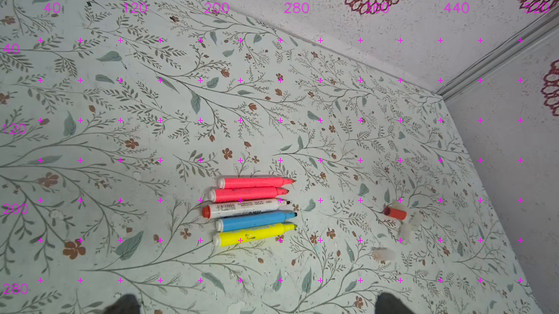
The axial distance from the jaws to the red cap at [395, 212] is 31 cm.
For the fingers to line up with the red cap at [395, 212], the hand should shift 25 cm to the right.
